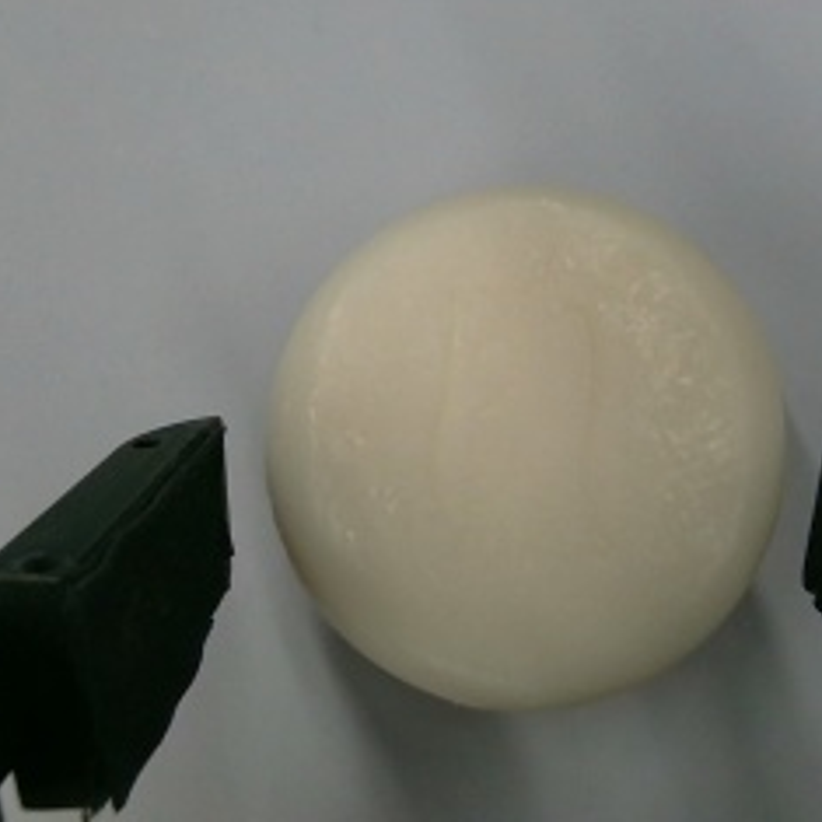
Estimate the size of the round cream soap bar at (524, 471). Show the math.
Actual span ≈ 6.3 cm
Edge pixels: (524, 190), (524, 708)
Span in the image = 708 - 190 = 518 px
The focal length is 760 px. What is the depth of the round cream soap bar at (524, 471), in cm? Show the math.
Distance = focal length * actual span / span in the image = 760 * 6.3 / 518 = 9.2 cm
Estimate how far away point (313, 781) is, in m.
0.12
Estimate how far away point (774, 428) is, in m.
0.09
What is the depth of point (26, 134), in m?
0.13
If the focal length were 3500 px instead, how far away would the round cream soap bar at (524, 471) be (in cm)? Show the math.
Distance = focal length * actual span / span in the image = 3500 * 6.3 / 518 = 42.6 cm
